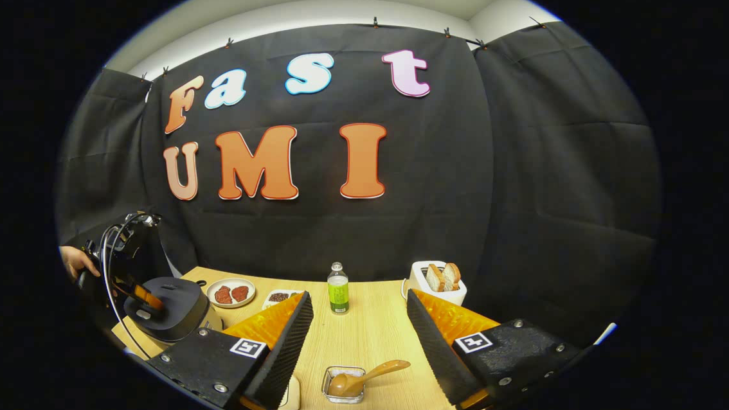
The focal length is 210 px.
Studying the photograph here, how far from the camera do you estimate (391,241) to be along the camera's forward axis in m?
0.801

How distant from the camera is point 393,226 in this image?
78.8 centimetres

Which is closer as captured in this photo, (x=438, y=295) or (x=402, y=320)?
(x=438, y=295)

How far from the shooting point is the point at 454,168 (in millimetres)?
754

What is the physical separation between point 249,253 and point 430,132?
3.101 feet

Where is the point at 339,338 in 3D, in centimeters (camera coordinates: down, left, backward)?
(41.6, 6.1, -44.5)

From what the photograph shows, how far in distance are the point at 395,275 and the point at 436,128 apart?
2.321 ft

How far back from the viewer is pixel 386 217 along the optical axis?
77.9cm

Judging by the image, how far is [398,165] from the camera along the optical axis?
0.739m

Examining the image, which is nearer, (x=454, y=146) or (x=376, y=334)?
(x=376, y=334)

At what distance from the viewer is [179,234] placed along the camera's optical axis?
0.700 meters

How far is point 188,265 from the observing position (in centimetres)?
75.0

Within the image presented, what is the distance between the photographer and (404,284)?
0.751 metres

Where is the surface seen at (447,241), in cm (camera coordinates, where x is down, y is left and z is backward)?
(18.0, -35.6, -82.1)

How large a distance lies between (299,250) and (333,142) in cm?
49.9

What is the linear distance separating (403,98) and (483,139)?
39.0 centimetres

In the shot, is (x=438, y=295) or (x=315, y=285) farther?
(x=315, y=285)

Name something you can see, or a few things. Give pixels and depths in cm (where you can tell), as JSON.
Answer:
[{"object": "small white container", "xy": [290, 395]}, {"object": "wooden spoon", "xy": [372, 374]}, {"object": "white toaster", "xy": [420, 285], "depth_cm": 49.8}, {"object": "wooden table", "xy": [366, 333], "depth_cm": 47.3}, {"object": "clear chopstick holder", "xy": [332, 393]}, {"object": "green bottle", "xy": [338, 290], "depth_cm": 53.9}]
